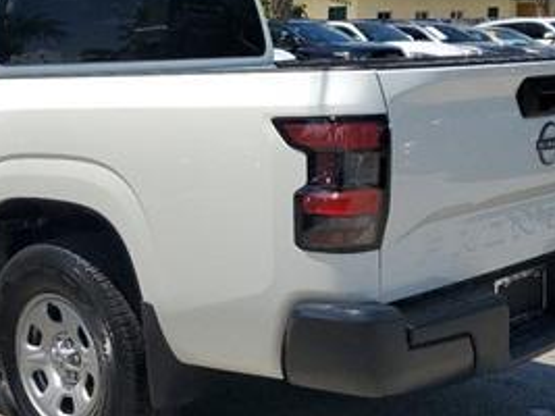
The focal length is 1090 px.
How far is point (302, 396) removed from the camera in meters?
4.96

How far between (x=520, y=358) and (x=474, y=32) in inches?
1000

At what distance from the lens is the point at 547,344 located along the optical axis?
3835 mm

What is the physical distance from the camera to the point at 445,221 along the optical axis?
3.46 meters

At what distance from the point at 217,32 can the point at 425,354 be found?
2.35 meters

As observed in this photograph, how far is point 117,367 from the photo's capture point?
3.68 metres

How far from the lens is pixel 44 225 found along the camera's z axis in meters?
4.12

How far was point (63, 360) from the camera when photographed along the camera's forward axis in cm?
398

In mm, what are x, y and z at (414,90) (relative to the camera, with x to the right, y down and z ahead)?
(397, -343, 3253)

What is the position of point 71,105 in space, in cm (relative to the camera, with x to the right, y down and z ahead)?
(-71, -36, 374)

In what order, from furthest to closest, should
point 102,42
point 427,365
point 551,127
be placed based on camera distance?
point 102,42, point 551,127, point 427,365

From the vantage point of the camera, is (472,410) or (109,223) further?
(472,410)

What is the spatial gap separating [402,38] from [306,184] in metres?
24.6

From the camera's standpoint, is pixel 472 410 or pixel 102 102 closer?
pixel 102 102

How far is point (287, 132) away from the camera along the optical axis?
3141mm

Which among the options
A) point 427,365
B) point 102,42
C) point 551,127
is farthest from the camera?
point 102,42

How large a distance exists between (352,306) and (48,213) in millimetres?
1386

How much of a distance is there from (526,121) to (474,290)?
607 millimetres

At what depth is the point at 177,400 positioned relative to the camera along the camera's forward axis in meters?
3.68

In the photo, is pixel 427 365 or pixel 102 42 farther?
pixel 102 42

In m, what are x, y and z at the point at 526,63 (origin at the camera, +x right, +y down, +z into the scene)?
(0.81, -0.47, 3.69)

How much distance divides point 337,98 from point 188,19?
2.01 meters

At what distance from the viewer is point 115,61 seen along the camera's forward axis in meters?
4.58
